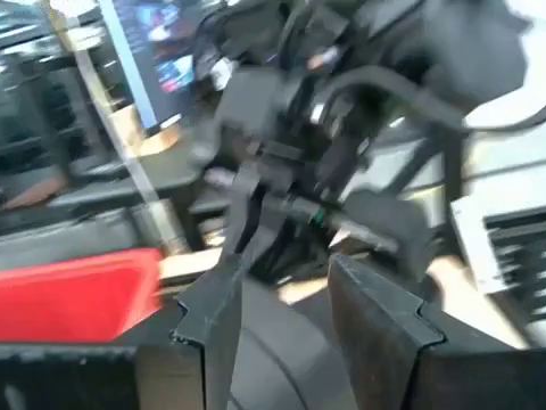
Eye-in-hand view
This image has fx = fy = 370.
what is distance between the spot at [145, 83] and the spot at [80, 385]
[mm] No need to be exact.
Answer:
Best guess: 907 millimeters.
From the camera, how far is the spot at [170, 47], in mm? No need to be exact.
Answer:
Close to 962 millimeters.
Could you tell me how far apart the spot at [291, 138] and the spot at [189, 206] really are, in mm? No need to be exact.
Answer:
It's about 830 millimeters.
Looking at this photo, what's the depth of the spot at [80, 385], in mm? No need to be exact.
Answer:
It's about 34 millimeters away.
